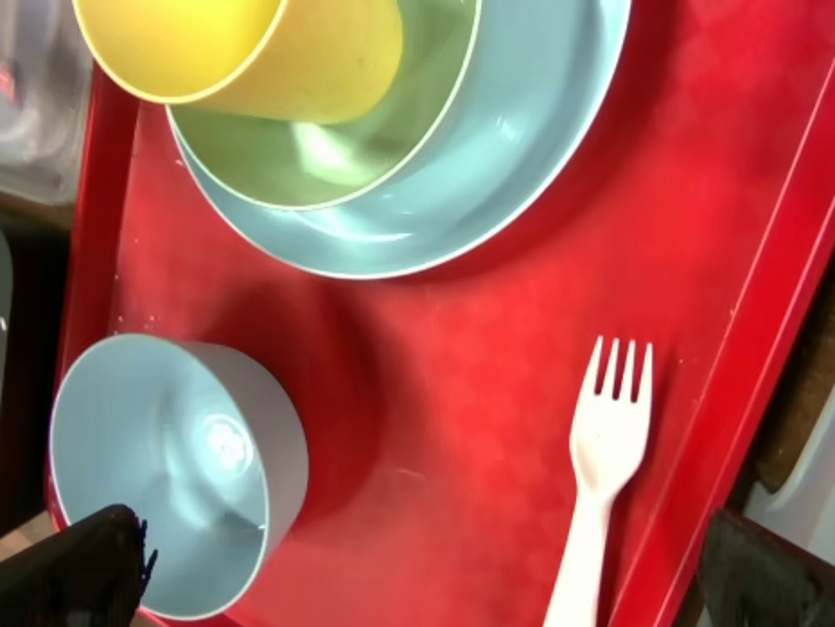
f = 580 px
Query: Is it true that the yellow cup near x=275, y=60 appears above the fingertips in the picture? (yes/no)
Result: Yes.
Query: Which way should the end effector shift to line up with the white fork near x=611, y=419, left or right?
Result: From what I can see, right.
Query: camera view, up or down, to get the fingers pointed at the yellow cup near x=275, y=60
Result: Go up to aim at the yellow cup near x=275, y=60.
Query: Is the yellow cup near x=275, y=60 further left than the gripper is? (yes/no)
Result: yes
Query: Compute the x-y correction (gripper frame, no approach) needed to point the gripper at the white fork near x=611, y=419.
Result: To line the gripper up with the white fork near x=611, y=419 in its own frame, it should move 66 mm right and 44 mm down.
